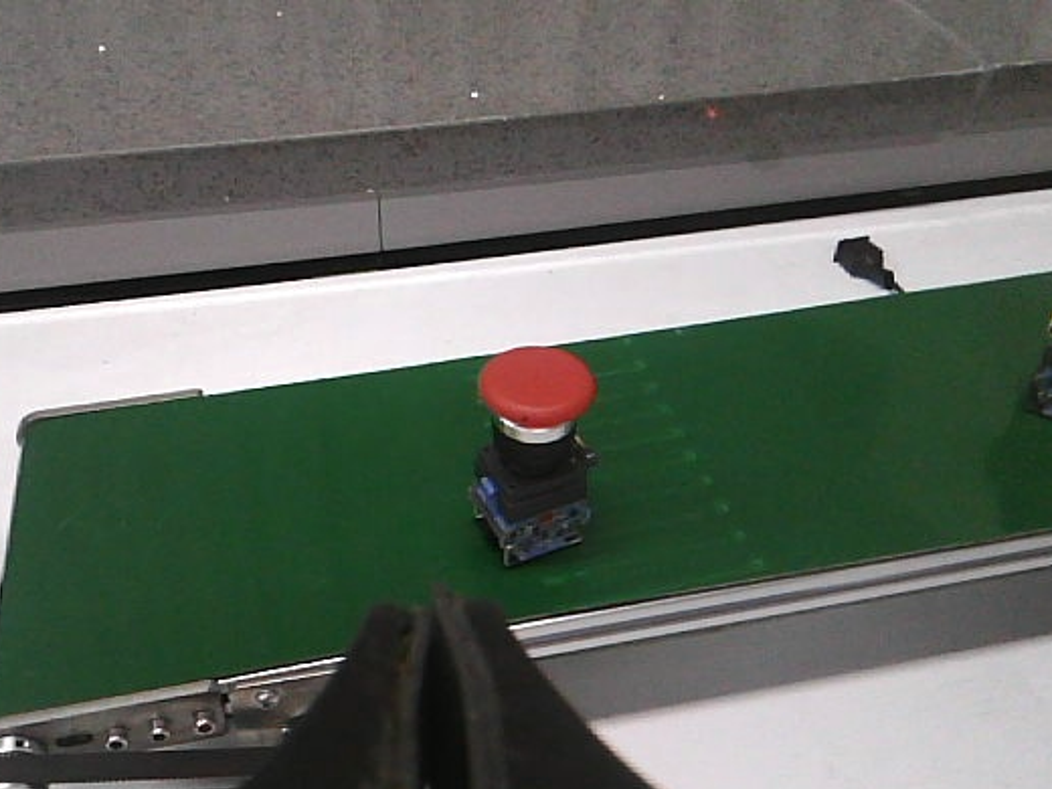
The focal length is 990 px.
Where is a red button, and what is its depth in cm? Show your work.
Position in the image: (533, 385)
Endpoints: (480, 387), (595, 387)
Apparent span = 595 - 480 = 115 px
Real span ≈ 3.9 cm
Depth = focal length · real span / apparent span = 990 · 3.9 / 115 = 33.6 cm
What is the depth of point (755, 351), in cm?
45.5
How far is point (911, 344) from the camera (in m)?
0.454
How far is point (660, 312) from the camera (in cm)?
58.9
